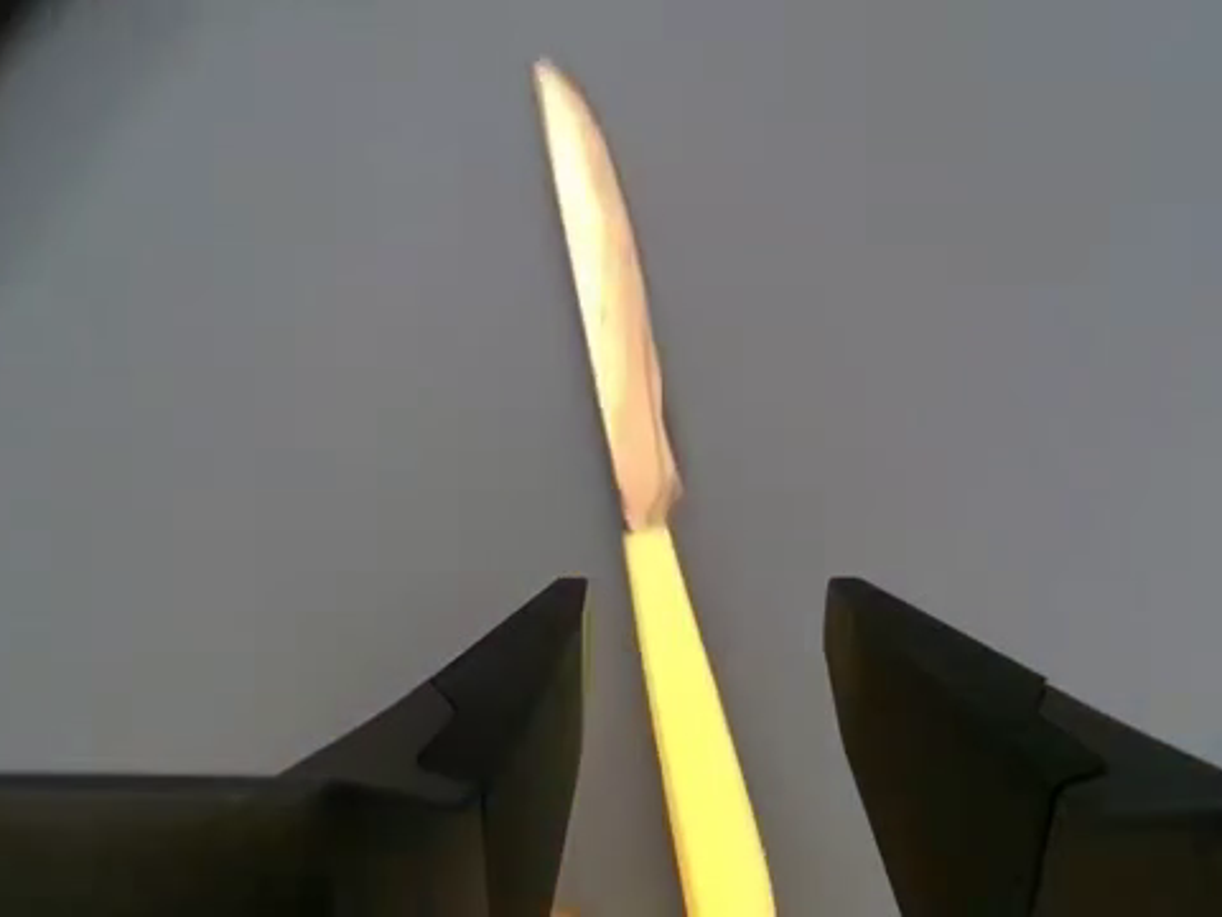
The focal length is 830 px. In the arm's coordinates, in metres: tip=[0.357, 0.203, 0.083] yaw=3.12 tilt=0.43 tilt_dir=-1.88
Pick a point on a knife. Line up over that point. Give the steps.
Knife: pixel (640, 510)
Spot straight below the gripper: (631, 572)
Error right in the picture: about 0.002 m
Error up in the picture: about 0.015 m
Picture right, in the arm's axes = (cos(yaw), sin(yaw)) = (cos(3.12), sin(3.12)) = (-1.000, 0.022)
Picture up, in the arm's axes = (-sin(yaw), cos(yaw)) = (-0.022, -1.000)
Move = error right * picture right + error up * picture up = 0.002 * (-1.000, 0.022) + 0.015 * (-0.022, -1.000) = (-0.002, -0.015) m
Target = tip + move = (0.357, 0.203) + (-0.002, -0.015) = (0.355, 0.188) m
Length of the move = sqrt((-0.002)^2 + (-0.015)^2) = 0.015 m
Already lined up (within 0.02 m)? 0.015 < 0.02, so yes
